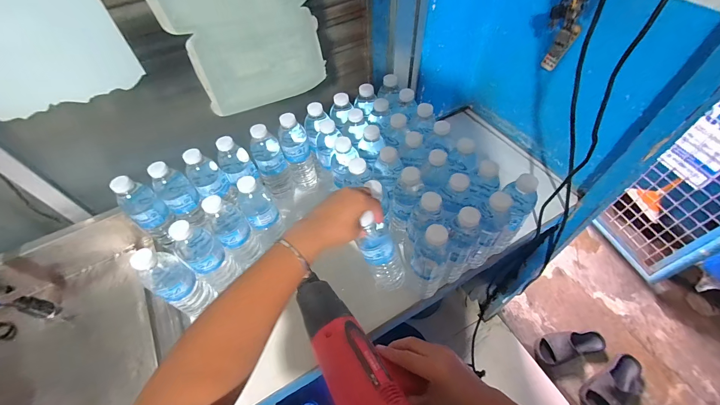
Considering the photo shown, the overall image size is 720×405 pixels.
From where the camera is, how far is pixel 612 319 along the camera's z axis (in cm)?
144.7

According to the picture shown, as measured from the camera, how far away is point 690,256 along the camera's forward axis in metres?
1.39

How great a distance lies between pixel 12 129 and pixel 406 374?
67.4 centimetres

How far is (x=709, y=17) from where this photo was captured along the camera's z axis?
430 millimetres

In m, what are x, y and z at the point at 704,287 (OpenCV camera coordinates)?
(1.620, 0.401, 1.446)

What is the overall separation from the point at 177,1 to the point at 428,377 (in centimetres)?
61.0

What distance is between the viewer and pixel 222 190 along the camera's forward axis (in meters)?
0.63

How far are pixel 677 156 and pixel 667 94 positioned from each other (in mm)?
1189

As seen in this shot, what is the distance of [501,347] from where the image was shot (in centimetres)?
132.6

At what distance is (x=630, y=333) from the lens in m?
1.41

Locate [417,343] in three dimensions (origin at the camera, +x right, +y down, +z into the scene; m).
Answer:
(0.075, 0.183, 0.400)

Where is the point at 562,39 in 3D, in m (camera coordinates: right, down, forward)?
(0.396, -0.319, 0.600)

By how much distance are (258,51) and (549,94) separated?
2.089ft

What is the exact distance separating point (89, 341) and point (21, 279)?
16.5 cm

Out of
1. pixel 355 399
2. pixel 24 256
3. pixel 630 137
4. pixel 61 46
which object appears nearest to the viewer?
pixel 355 399

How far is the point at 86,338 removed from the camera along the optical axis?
1.842ft

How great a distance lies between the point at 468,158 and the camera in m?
0.56

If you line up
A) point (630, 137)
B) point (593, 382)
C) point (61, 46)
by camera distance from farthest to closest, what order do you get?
point (593, 382) > point (630, 137) > point (61, 46)

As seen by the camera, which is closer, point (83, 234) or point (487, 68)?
point (83, 234)

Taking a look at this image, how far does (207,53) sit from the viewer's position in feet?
1.68

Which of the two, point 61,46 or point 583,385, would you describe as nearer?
point 61,46

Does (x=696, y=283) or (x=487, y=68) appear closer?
(x=487, y=68)

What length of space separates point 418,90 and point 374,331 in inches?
23.17
